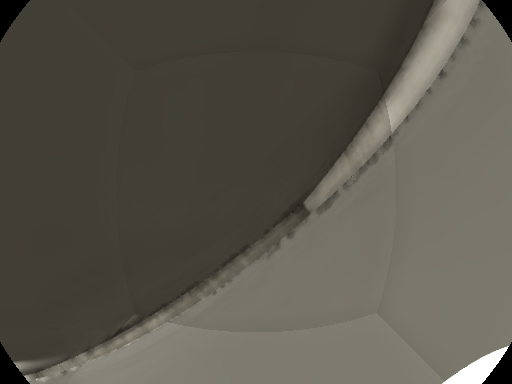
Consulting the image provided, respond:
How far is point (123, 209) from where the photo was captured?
106mm

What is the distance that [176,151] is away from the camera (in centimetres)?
10.7

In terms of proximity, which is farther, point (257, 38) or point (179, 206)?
point (179, 206)

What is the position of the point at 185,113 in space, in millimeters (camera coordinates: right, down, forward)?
(-39, -44, 88)

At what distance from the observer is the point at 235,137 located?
14.0cm

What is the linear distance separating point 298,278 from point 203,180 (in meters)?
0.121

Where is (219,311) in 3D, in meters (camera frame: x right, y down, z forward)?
(-0.030, 0.100, 0.124)

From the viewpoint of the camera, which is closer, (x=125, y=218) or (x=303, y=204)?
(x=125, y=218)

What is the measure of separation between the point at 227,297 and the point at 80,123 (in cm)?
21.9

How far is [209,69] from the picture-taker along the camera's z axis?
0.075 meters

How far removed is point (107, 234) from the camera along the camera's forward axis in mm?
108

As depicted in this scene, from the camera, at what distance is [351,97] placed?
0.792ft

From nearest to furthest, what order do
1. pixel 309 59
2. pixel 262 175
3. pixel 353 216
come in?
1. pixel 353 216
2. pixel 309 59
3. pixel 262 175

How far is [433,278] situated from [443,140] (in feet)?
0.192

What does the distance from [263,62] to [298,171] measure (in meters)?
0.311

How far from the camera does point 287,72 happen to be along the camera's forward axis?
112 mm

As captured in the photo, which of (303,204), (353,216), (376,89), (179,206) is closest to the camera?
(353,216)

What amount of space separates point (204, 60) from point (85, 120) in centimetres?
6.2

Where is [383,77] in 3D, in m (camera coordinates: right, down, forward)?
(0.285, -0.256, 0.269)

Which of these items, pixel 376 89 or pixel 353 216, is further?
pixel 376 89

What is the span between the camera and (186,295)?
99.9cm

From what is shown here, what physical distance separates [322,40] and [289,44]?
1.55 inches

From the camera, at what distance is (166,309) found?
3.085 feet
